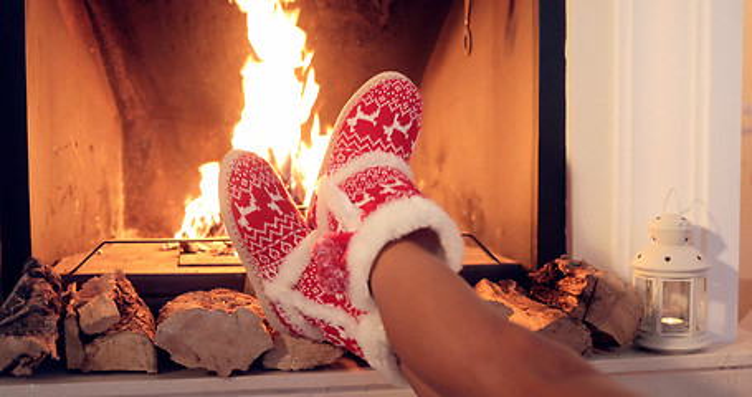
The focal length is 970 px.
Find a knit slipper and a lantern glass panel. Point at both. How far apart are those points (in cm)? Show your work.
Knit slipper: pixel (299, 267), depth ≈ 95.0 cm
Lantern glass panel: pixel (701, 305), depth ≈ 103.7 cm
Difference across the image ≈ 42.5 cm
Depth difference = 103.7 - 95.0 = 8.7 cm
Total distance = √(difference across the image² + depth difference²) = √(42.5² + 8.7²) = 43.4 cm
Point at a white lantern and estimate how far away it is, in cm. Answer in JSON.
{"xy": [671, 288], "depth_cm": 105.2}
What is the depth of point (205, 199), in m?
1.310
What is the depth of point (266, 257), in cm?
96.4
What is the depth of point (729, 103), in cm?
103.6
